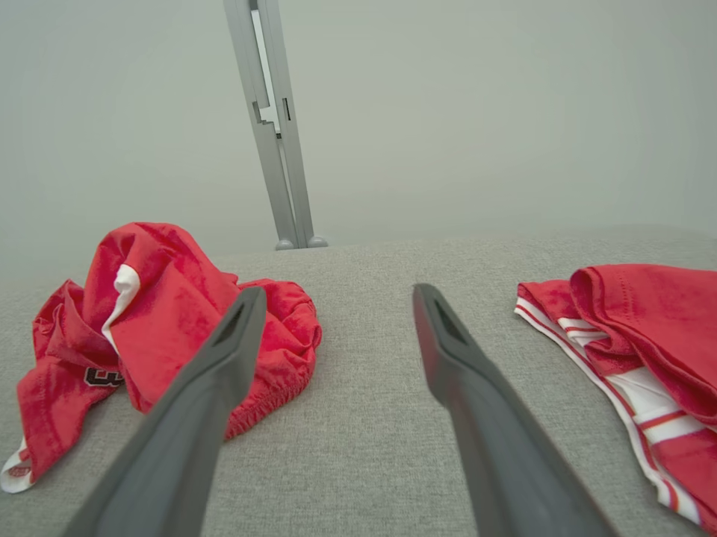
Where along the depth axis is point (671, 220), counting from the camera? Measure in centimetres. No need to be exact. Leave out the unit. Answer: 72
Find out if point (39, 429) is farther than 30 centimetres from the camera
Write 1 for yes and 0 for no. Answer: 0
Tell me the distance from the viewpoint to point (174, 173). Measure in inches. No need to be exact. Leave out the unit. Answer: 26
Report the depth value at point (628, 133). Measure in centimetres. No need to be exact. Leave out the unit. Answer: 64
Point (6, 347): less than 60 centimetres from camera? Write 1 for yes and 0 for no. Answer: 1
